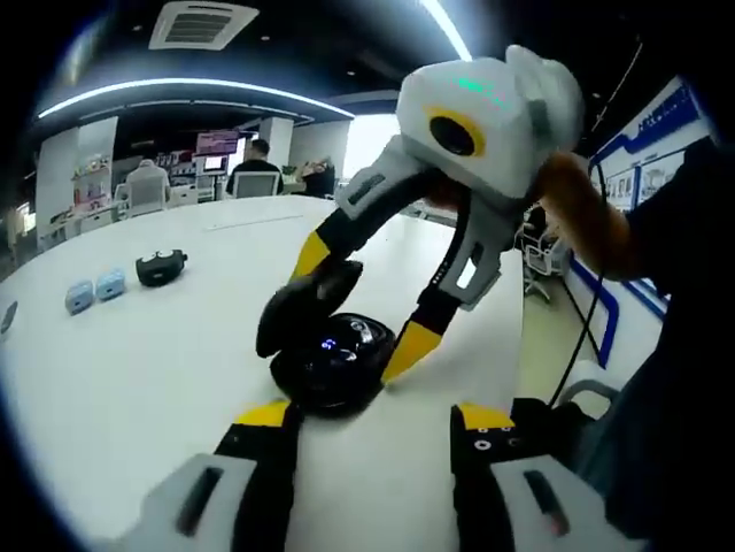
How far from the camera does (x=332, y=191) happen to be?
11.453 feet

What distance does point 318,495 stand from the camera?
77mm

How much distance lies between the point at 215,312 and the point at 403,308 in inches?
7.20

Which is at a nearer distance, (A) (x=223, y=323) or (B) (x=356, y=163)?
(A) (x=223, y=323)

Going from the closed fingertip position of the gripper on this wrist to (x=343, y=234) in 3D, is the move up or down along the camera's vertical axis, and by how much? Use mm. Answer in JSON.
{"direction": "up", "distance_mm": 85}

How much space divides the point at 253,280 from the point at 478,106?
26.3cm

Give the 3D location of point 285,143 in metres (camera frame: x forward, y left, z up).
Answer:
(5.163, 2.267, 3.813)

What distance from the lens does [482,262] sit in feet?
0.402

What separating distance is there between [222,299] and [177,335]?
66mm

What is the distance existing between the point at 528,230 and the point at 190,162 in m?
7.313

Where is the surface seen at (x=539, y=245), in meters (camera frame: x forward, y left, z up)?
(2.632, -2.210, 0.594)

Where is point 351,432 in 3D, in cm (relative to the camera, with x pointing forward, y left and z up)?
(11.3, 1.1, -7.6)

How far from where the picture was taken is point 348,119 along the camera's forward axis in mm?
4792

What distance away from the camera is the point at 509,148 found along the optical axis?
70 millimetres

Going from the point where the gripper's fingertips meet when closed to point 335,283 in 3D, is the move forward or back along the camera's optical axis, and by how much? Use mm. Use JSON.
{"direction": "forward", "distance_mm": 26}

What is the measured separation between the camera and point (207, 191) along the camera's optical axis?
330.7 cm

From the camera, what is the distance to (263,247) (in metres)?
0.355

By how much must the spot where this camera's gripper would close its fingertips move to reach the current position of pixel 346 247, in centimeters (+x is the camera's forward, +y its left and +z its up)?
(2.4, 1.4, 7.7)

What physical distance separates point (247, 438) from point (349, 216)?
0.128 m

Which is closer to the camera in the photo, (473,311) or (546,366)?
(473,311)

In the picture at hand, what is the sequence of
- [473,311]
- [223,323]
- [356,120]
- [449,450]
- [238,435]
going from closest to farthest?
[238,435], [449,450], [223,323], [473,311], [356,120]

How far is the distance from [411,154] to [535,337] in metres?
2.076

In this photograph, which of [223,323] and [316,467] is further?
[223,323]

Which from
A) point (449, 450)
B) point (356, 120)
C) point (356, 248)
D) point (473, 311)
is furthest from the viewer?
point (356, 120)

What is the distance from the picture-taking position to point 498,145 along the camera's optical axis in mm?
71

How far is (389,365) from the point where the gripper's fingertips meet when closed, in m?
0.020

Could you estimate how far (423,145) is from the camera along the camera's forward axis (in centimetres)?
10.5
